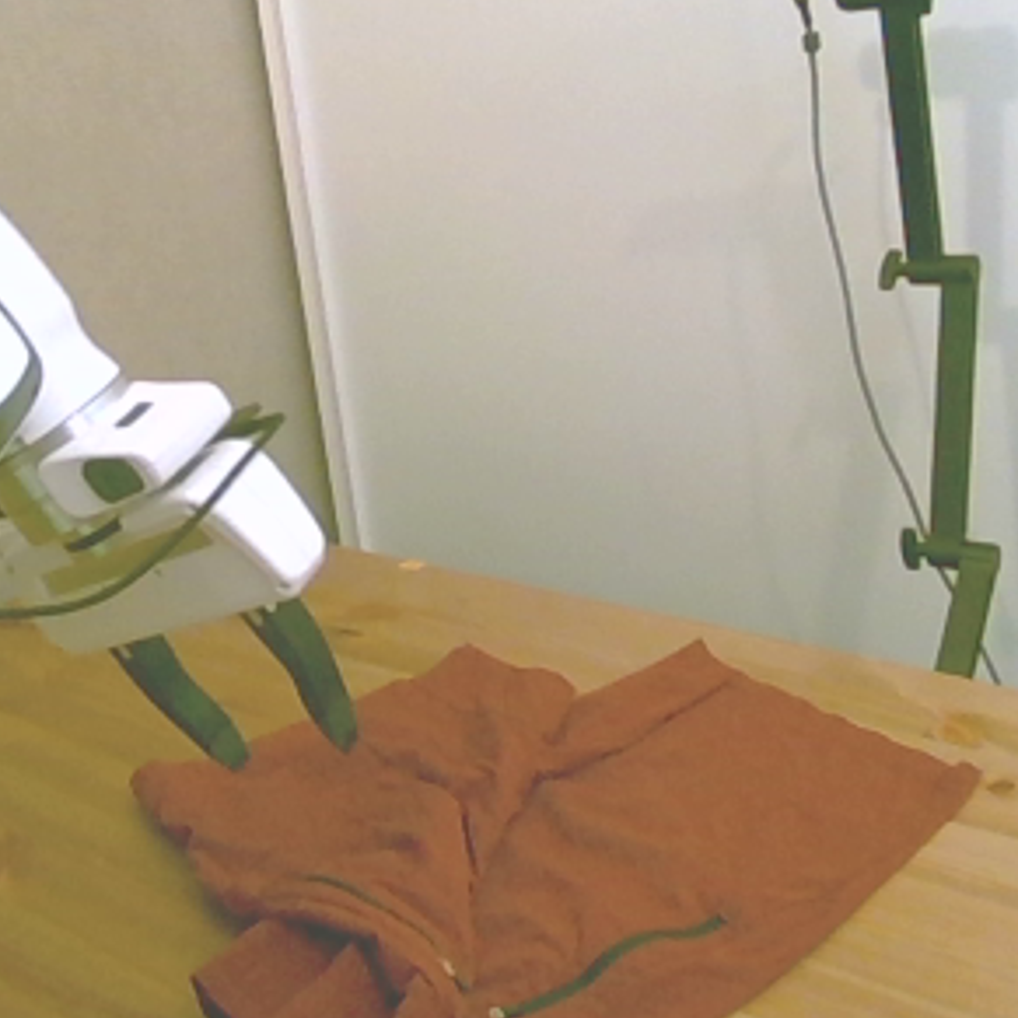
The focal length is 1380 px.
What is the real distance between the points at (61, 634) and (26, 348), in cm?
21.1
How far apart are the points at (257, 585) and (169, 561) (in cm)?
5.1
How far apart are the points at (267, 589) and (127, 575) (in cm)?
8.9
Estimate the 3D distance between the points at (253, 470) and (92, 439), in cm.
7.8
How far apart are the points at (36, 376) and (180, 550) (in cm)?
11.4
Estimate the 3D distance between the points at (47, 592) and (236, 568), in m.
0.144
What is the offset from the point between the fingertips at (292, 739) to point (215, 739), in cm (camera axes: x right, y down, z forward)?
-4.3, 0.4, 1.4
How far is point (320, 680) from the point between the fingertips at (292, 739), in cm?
6.4
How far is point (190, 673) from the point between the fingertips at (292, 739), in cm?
6.7
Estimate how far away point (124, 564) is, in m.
0.700
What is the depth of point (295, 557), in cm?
64.4
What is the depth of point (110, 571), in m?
0.706
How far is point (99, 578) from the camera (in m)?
0.713
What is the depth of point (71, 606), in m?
0.738
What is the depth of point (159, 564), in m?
0.682
